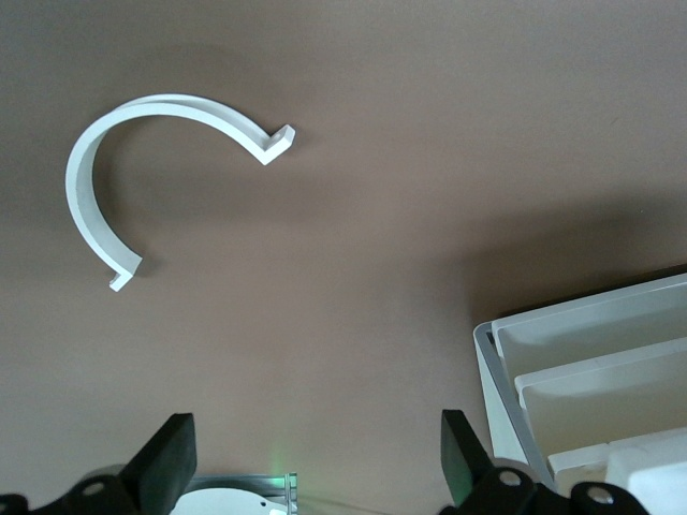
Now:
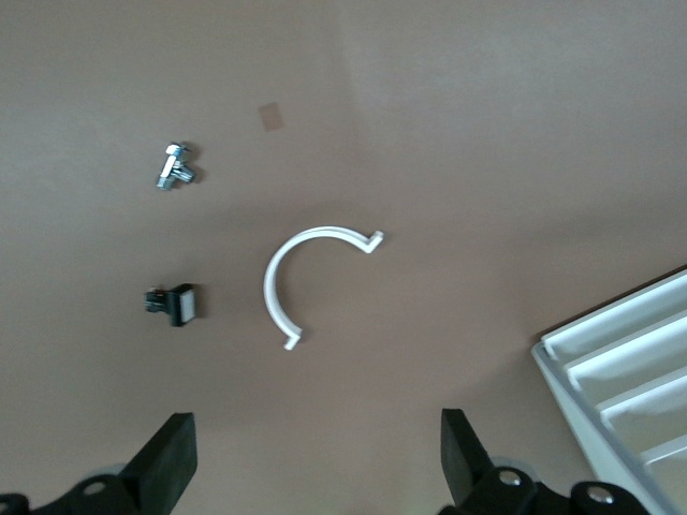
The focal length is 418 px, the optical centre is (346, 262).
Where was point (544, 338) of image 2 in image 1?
[496, 323]
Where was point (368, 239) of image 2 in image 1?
[268, 138]
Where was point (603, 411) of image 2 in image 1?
[557, 469]
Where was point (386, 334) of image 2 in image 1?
[279, 284]
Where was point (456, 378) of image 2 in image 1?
[366, 348]
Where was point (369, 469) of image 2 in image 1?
[235, 428]
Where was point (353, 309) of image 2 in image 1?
[231, 242]
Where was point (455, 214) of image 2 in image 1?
[427, 123]
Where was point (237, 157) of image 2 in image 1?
out of view
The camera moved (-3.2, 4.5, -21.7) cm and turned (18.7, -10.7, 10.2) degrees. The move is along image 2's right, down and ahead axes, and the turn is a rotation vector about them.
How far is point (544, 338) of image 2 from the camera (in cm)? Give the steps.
Same point in image 1: (496, 323)
Lens distortion: small
With the camera's turn undone = (496, 323) rotated by (-18.7, 10.7, -10.2) degrees = (638, 446)
Parallax in y = 446 - 338 = 108 px
Pixels from centre = 446 - 262 = 184 px
Depth = (focal length * move down - pixels from centre * move ahead) / parallax = (418 * 4.5 - 184 * (-21.7)) / 108 = (1881 - (-3992.8)) / 108 = 5873.8 / 108 = 54.4 cm
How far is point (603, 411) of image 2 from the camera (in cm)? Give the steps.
Same point in image 1: (557, 469)
Lens distortion: small
With the camera's turn undone = (557, 469) rotated by (-18.7, 10.7, -10.2) degrees = (813, 663)
Parallax in y = 663 - 411 = 252 px
Pixels from centre = 663 - 262 = 401 px
Depth = (focal length * move down - pixels from centre * move ahead) / parallax = (418 * 4.5 - 401 * (-21.7)) / 252 = (1881 - (-8701.7)) / 252 = 10582.7 / 252 = 42.0 cm
